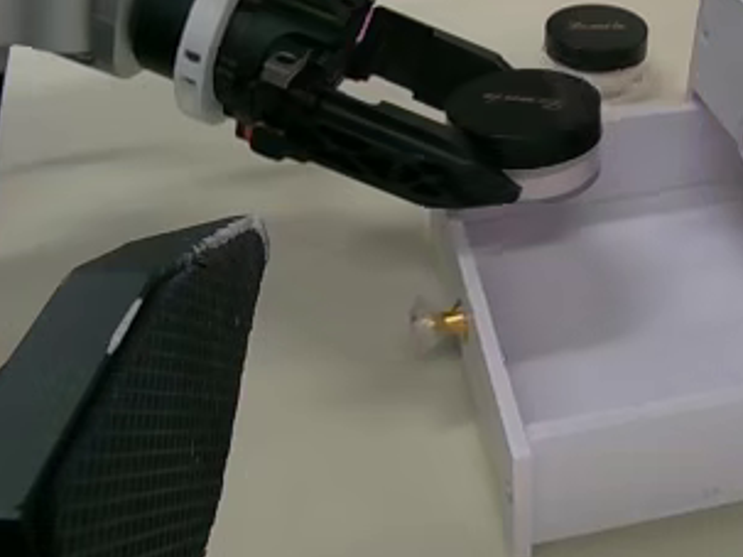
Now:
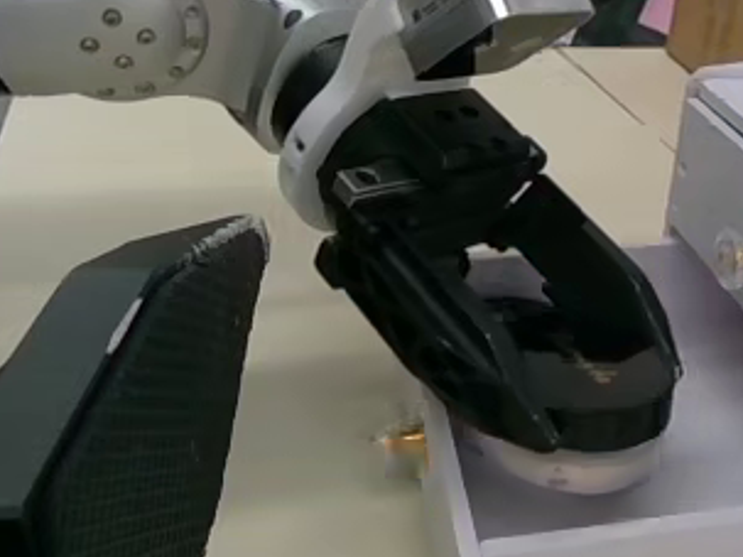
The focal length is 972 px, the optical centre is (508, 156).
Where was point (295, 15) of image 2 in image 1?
moved
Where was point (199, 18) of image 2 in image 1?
moved
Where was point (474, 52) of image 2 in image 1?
moved
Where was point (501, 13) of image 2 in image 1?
moved
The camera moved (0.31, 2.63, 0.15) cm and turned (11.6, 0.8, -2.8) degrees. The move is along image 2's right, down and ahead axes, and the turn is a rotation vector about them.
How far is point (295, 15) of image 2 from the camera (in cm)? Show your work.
In image 1: it moved, so can't triangulate
Depth: about 29.7 cm
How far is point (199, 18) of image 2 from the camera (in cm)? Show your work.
In image 1: it moved, so can't triangulate
Depth: about 28.8 cm
